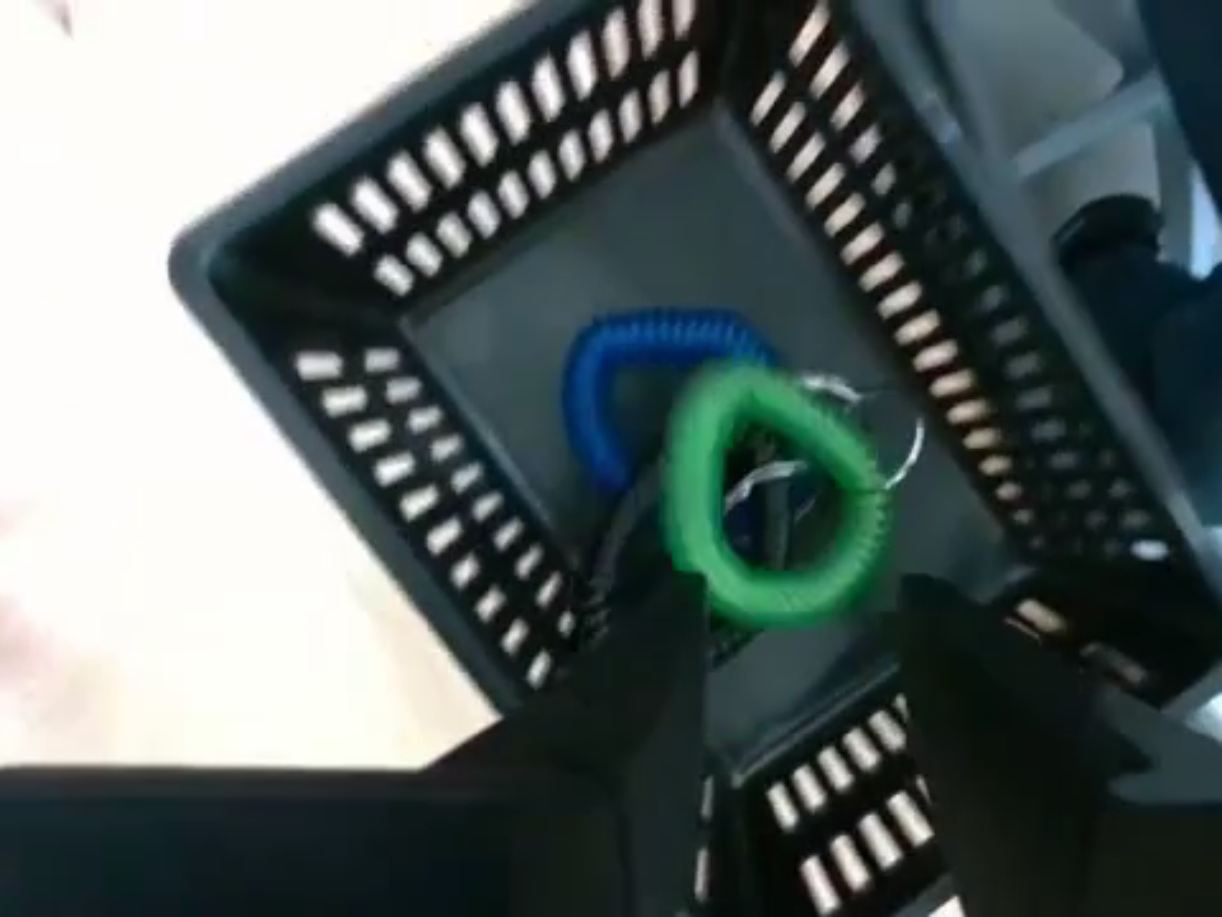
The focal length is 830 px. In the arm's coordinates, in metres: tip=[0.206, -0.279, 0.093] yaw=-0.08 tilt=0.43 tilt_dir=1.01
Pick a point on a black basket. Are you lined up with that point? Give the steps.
Black basket: pixel (777, 255)
Where the gripper would land: (677, 554)
Error right in the picture ~ 0.026 m
Error up in the picture ~ 0.078 m
Picture right, in the arm's axes = (cos(yaw), sin(yaw)) = (cos(-0.08), sin(-0.08)) = (0.997, -0.080)
Picture up, in the arm's axes = (-sin(yaw), cos(yaw)) = (0.080, 0.997)
Move = error right * picture right + error up * picture up = 0.026 * (0.997, -0.080) + 0.078 * (0.080, 0.997) = (0.032, 0.076) m
Target = tip + move = (0.206, -0.279) + (0.032, 0.076) = (0.238, -0.203) m
Length of the move = sqrt(0.032**2 + 0.076**2) = 0.082 m
Lined up (within 0.02 m)? 0.082 >= 0.02, so no
